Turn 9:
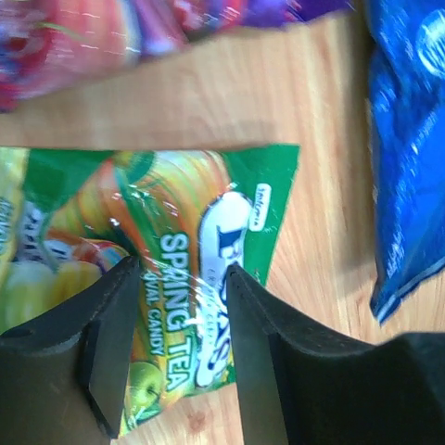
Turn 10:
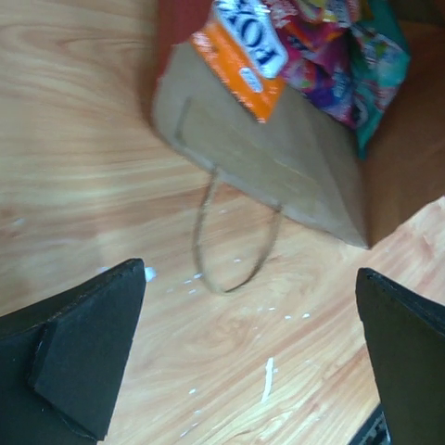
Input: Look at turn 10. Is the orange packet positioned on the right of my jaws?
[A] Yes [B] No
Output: B
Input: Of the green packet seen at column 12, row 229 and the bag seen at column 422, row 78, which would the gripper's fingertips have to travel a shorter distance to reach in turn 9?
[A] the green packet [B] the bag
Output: A
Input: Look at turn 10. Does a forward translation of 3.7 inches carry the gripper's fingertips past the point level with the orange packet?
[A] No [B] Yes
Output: A
